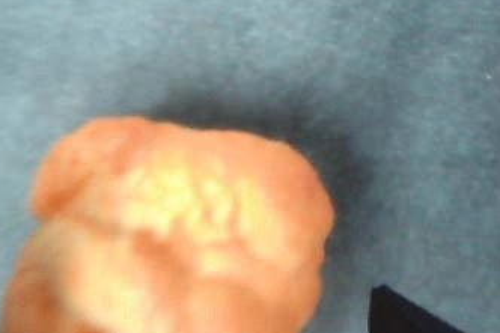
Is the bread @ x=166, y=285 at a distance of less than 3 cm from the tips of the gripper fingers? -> yes
